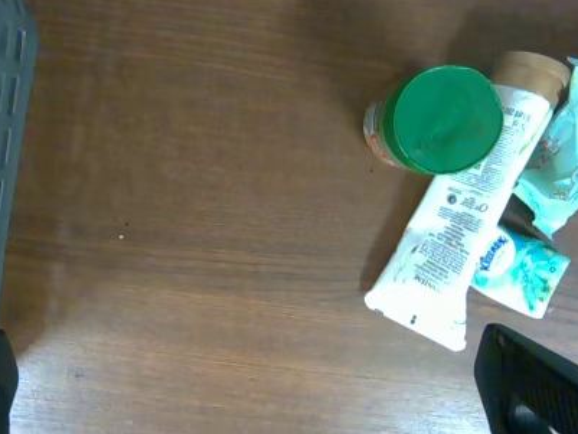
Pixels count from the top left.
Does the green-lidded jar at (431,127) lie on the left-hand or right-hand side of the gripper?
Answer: right
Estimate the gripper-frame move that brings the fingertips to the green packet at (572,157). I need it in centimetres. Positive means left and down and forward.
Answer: -22.2, 4.9, 22.6
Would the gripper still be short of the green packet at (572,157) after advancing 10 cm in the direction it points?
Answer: Yep
